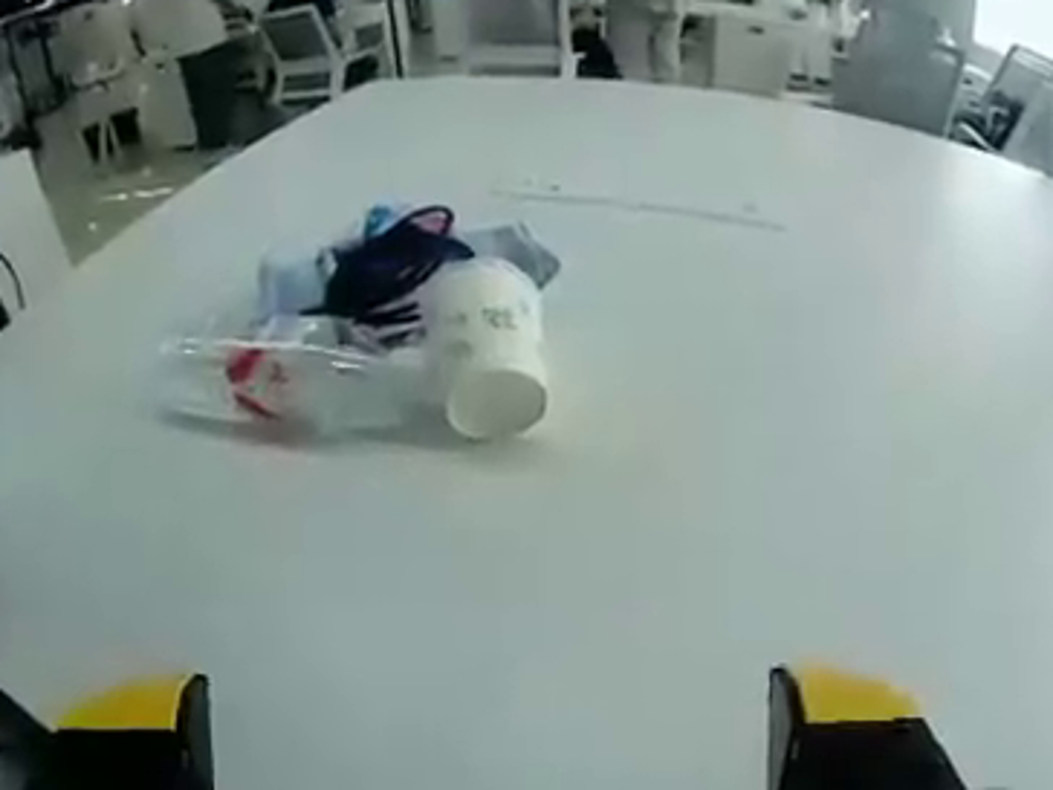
the white paper cup at x=484, y=328 width, estimated - 2.4 inches
